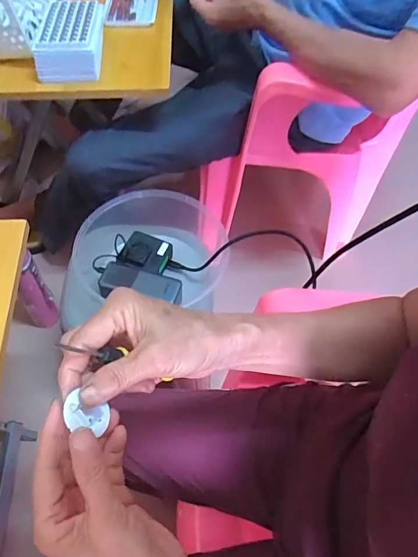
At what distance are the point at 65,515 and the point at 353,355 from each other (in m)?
0.245

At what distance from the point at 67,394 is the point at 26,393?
2.710 feet

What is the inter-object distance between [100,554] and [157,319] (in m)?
0.139

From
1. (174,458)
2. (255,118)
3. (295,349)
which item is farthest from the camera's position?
(255,118)

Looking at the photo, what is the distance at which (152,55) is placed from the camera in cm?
100.0

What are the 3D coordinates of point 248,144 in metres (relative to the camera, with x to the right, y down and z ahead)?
(0.063, -0.244, 0.853)

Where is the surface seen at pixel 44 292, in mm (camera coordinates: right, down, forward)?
(-368, 35, 887)

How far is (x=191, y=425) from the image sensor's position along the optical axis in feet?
1.543

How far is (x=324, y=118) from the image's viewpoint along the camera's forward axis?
34.01 inches

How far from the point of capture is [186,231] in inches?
31.91

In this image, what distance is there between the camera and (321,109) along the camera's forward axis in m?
0.835

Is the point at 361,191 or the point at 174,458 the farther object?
the point at 361,191

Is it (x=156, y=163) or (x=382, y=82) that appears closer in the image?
(x=382, y=82)

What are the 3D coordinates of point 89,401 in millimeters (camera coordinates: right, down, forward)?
(-77, 79, 252)

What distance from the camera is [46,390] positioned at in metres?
0.985

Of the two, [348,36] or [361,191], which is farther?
[361,191]

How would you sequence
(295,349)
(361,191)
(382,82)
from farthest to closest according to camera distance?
(361,191) > (382,82) > (295,349)

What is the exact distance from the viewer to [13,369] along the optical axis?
3.100 feet

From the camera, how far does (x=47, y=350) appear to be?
38.68 inches

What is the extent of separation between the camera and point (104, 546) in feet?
0.687

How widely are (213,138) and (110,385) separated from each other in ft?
1.999

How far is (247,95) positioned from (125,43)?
35.0cm

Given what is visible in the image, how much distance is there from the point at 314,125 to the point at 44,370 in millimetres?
797
